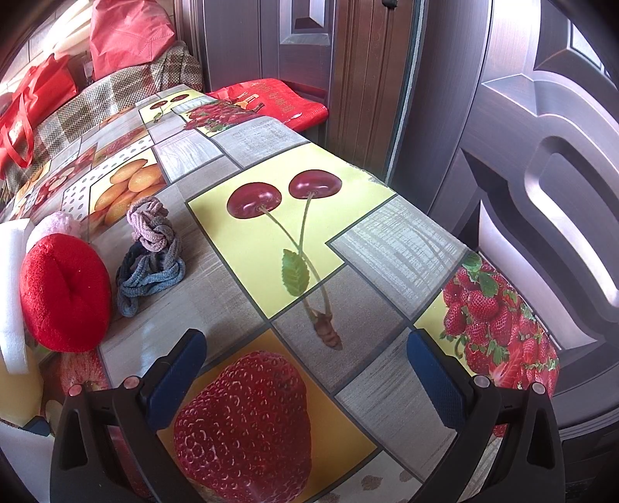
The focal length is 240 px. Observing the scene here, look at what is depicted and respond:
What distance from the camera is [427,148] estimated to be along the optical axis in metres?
0.335

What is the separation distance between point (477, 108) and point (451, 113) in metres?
0.047

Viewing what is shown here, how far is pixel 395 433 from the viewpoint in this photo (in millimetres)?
85

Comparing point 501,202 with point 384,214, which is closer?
point 384,214

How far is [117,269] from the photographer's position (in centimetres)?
13.4

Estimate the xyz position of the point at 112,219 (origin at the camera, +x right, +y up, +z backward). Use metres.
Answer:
(-0.178, 0.040, -0.163)

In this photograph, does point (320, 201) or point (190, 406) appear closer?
point (190, 406)

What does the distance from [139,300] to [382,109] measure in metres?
0.317

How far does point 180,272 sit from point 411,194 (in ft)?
1.398

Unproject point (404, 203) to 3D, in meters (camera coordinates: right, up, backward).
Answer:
(0.071, 0.043, -0.159)

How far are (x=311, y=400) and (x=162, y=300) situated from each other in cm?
9.8

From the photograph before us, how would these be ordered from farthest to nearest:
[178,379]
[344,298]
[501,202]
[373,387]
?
1. [501,202]
2. [344,298]
3. [373,387]
4. [178,379]

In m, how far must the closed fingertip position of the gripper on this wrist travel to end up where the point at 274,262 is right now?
0.042

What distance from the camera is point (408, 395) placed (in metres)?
0.094

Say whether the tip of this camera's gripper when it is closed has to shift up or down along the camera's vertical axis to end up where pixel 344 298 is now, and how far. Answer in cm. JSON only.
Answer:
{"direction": "up", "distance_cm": 1.8}

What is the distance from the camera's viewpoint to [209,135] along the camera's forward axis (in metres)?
0.225

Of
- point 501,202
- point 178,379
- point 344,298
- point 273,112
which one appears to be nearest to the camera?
point 178,379

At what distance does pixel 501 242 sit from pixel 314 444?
1.368ft

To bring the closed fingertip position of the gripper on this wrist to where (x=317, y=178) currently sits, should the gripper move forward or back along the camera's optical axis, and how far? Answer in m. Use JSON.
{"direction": "forward", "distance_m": 0.047}

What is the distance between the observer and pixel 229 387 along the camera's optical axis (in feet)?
0.320

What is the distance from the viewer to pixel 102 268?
0.345 ft

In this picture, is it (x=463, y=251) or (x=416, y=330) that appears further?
(x=463, y=251)

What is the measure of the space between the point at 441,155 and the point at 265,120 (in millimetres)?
285

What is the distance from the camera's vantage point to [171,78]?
428 millimetres

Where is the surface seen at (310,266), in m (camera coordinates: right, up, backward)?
(0.002, -0.002, -0.133)

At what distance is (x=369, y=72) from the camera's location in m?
0.218

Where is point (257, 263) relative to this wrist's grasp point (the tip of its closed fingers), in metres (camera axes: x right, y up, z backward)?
(-0.029, 0.036, -0.006)
